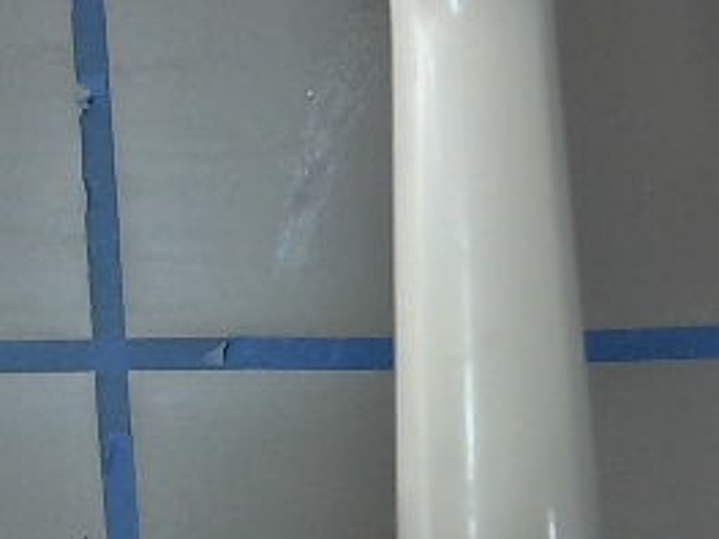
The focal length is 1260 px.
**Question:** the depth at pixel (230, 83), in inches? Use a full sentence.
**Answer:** The depth of pixel (230, 83) is 14.6 in.

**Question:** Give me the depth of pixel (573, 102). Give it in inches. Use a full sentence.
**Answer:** Pixel (573, 102) appears at a camera distance of 14.3 in.

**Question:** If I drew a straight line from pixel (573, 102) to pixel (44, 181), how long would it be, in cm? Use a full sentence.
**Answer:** Pixel (573, 102) and pixel (44, 181) are 16.0 cm apart.

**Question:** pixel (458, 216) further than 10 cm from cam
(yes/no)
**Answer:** yes

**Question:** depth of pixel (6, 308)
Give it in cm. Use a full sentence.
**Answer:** The estimated depth of pixel (6, 308) from the camera is 39.3 cm.

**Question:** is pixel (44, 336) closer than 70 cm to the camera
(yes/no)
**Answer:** yes

